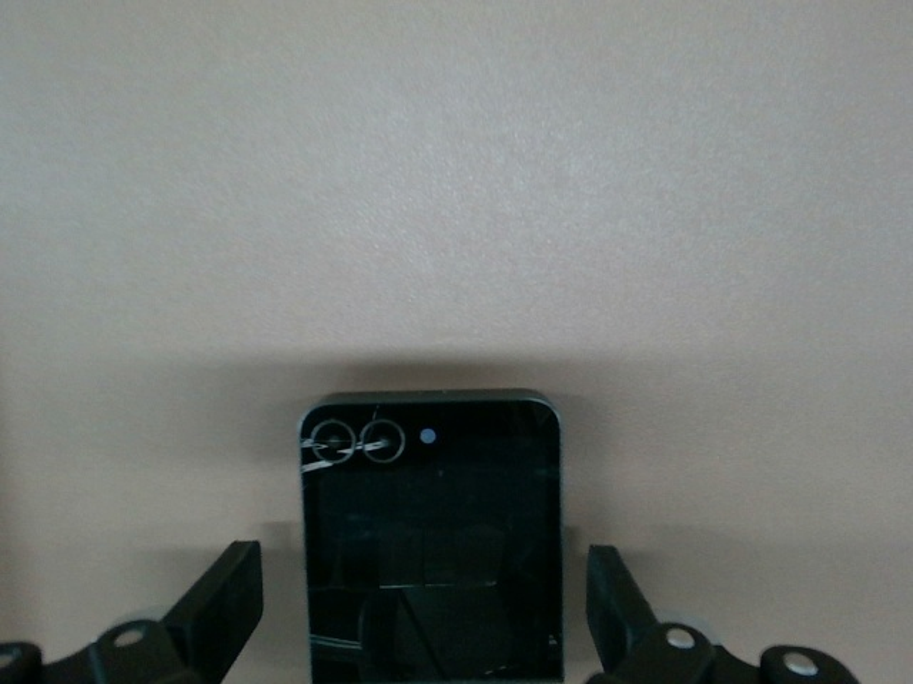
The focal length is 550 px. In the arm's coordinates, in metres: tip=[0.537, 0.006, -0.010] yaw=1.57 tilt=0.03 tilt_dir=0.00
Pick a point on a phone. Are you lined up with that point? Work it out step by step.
Phone: pixel (432, 488)
Where the gripper would land: (426, 556)
Gap right in the image ≈ 0.003 m
Gap up in the image ≈ 0.028 m
Image right, in the arm's axes = (cos(yaw), sin(yaw)) = (cos(1.57), sin(1.57)) = (0.001, 1.000)
Image up, in the arm's axes = (-sin(yaw), cos(yaw)) = (-1.000, 0.001)
Move = gap right × image right + gap up × image up = 0.003 × (0.001, 1.000) + 0.028 × (-1.000, 0.001) = (-0.028, 0.003) m
Target = tip + move = (0.537, 0.006) + (-0.028, 0.003) = (0.509, 0.009) m
Length of the move = √((-0.028)² + 0.003²) = 0.028 m
Lined up (within 0.02 m)? 0.028 ≥ 0.02, so no
